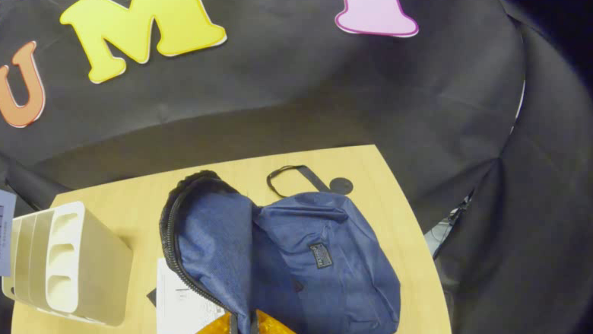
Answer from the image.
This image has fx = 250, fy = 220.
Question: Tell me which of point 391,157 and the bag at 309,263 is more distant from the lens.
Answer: Point 391,157, by depth.

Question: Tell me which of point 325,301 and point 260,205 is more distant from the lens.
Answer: Point 260,205, by depth.

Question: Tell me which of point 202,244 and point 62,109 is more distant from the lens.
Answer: Point 62,109, by depth.

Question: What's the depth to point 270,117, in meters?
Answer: Depth: 0.598 meters.

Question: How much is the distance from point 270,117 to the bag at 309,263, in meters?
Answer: Roughly 0.388 meters in a straight line.

